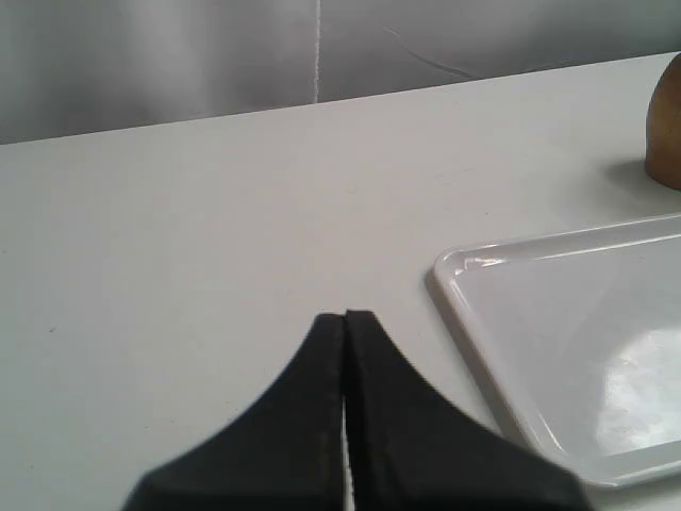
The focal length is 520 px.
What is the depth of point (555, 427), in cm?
28.2
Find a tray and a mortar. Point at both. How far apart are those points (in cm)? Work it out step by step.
Tray: pixel (451, 279), depth ≈ 36.3 cm
Mortar: pixel (668, 126), depth ≈ 41.3 cm
Offset across the image ≈ 21.3 cm
Depth offset = 41.3 - 36.3 = 5.0 cm
Distance = sqrt(offset across the image^2 + depth offset^2) = sqrt(21.3^2 + 5.0^2) = 21.9 cm
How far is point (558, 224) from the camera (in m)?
0.408
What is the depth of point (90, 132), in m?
0.688
